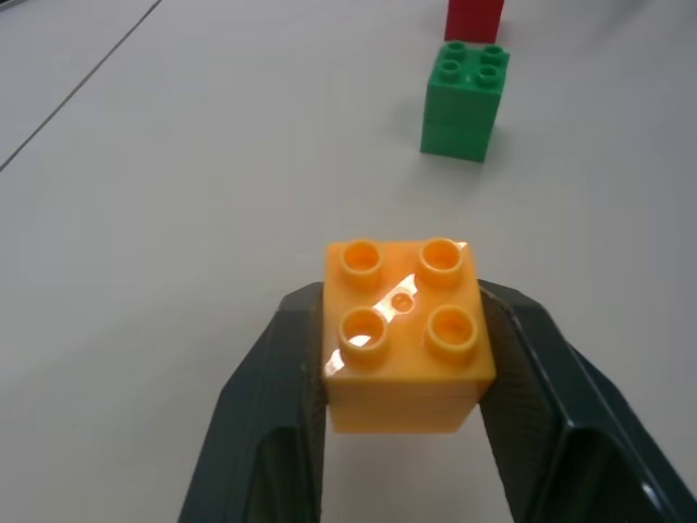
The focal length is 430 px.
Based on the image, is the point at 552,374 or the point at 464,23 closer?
the point at 552,374

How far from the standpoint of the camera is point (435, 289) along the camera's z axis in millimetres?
86

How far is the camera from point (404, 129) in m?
0.22

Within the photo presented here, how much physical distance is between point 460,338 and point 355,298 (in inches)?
0.85

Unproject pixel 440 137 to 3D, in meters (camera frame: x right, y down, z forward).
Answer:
(0.042, -0.057, 0.197)

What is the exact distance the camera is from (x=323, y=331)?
0.273ft

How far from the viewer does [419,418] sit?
0.09 meters

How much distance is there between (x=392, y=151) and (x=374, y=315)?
14.5 centimetres

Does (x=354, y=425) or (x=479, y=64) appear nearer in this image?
(x=354, y=425)

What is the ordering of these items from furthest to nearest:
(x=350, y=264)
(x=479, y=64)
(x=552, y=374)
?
(x=479, y=64) > (x=350, y=264) > (x=552, y=374)

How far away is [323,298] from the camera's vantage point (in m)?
0.09

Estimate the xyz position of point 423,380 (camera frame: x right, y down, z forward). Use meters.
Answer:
(0.013, 0.021, 0.076)

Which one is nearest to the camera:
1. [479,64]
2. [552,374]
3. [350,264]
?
[552,374]

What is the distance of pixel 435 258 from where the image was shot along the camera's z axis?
3.56 inches

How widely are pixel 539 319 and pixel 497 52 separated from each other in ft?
0.53

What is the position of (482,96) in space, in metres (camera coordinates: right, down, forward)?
(0.055, -0.069, 0.176)

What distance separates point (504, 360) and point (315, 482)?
0.123ft

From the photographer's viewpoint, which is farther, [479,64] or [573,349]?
[479,64]

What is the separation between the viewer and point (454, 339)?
81 mm

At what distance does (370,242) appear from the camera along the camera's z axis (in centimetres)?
9.0

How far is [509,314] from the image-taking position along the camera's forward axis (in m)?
0.08

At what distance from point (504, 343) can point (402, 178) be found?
0.13 metres

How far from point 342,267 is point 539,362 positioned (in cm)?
3.9
